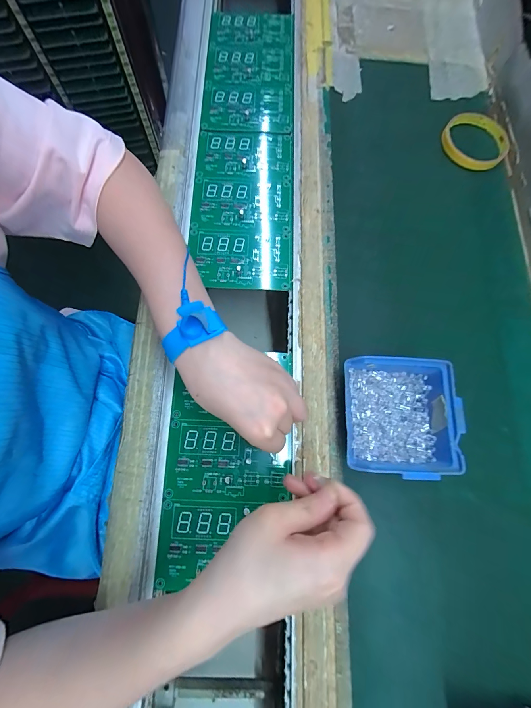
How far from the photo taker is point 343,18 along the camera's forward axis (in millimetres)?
506

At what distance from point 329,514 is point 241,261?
0.926 ft

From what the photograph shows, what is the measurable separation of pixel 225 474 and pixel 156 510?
0.07 meters

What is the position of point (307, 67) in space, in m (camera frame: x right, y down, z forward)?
(0.060, -0.430, 0.471)

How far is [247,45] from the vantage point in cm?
48.9

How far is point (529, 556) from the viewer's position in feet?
0.98

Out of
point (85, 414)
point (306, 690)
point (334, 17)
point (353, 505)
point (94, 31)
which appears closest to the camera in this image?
point (353, 505)

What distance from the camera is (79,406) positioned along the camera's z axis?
33.7 centimetres

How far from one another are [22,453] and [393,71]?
69.5cm

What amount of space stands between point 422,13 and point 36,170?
68.3 cm

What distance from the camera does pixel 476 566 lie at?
11.57 inches

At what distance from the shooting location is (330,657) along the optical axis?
26.4 centimetres

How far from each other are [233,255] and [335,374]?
18.6 cm

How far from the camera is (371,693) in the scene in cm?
25.9

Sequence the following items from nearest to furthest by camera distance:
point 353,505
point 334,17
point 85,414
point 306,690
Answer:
1. point 353,505
2. point 306,690
3. point 85,414
4. point 334,17

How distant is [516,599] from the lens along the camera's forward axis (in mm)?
287

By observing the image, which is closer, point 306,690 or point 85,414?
point 306,690

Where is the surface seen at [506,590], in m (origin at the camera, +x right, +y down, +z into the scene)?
(0.217, 0.215, 0.289)

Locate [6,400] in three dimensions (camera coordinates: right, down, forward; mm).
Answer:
(-207, 38, 232)

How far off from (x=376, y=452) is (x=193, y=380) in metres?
0.19

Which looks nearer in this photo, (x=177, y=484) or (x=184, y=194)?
(x=177, y=484)

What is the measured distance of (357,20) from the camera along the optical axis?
516 millimetres

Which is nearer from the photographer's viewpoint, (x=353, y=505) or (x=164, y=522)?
(x=353, y=505)
